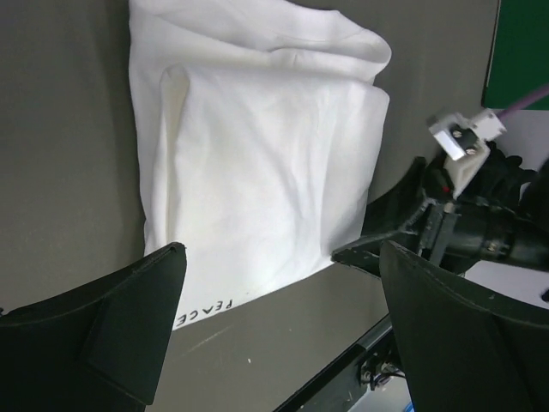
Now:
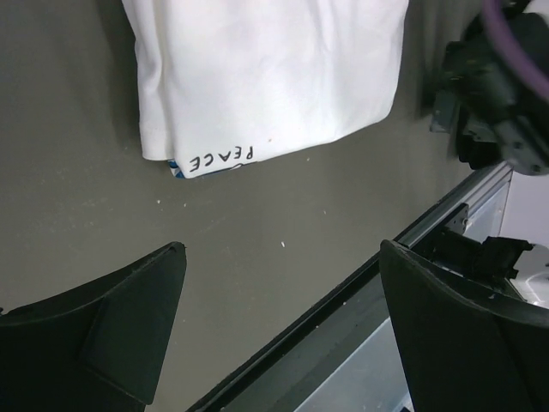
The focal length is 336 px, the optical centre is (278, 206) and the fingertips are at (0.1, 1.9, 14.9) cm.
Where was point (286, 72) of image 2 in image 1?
[266, 244]
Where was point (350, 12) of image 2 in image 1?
[324, 188]
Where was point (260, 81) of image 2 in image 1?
[244, 252]
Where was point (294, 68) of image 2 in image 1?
[273, 240]
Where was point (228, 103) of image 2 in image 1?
[216, 271]
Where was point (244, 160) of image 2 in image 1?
[224, 309]
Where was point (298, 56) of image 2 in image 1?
[277, 232]
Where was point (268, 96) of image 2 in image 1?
[249, 262]
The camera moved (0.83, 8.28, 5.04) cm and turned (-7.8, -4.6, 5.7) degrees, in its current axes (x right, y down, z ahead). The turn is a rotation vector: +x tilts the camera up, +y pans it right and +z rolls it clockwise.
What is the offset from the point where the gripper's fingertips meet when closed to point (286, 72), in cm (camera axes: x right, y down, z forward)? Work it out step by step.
Match in image 1: (266, 244)
Lens distortion: small
With the camera's turn undone = (266, 244) rotated by (7.8, 4.6, -5.7) degrees = (295, 198)
Shift in y = 198 − 72 = 126 px
Pixels from centre = 198 − 206 = -8 px
Depth = (focal length × move down − pixels from centre × move ahead) ÷ shift = (336 × 8.28 − (-8) × 5.04) ÷ 126 = (2782.08 − (-40.32)) ÷ 126 = 2822.4 ÷ 126 = 22.4 cm
Right of the camera = (x − centre x) × depth ÷ focal length = (286 − 278) × 22.4 ÷ 336 = 0.5 cm
Down from the camera = (y − centre y) × depth ÷ focal length = (72 − 206) × 22.4 ÷ 336 = -8.9 cm
Offset = (right, down, depth) − fingertips = (0.5, -8.9, 22.4) − (0.1, 1.9, 14.9) = (0.4, -10.8, 7.5) cm
Would closing now pinch that exact spot? no
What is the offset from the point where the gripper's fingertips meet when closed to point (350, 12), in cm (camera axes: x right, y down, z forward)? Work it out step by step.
Match in image 1: (324, 188)
Lens distortion: small
With the camera's turn undone = (324, 188) rotated by (7.8, 4.6, -5.7) degrees = (349, 135)
Shift in y = 135 − 12 = 123 px
Pixels from centre = 135 − 206 = -71 px
Depth = (focal length × move down − pixels from centre × move ahead) ÷ shift = (336 × 8.28 − (-71) × 5.04) ÷ 123 = (2782.08 − (-357.84)) ÷ 123 = 3139.92 ÷ 123 = 25.5 cm
Right of the camera ≈ 5.5 cm
Down from the camera ≈ -14.9 cm
Offset = (right, down, depth) − fingertips = (5.5, -14.9, 25.5) − (0.1, 1.9, 14.9) = (5.4, -16.8, 10.6) cm
Would closing now pinch that exact spot? no
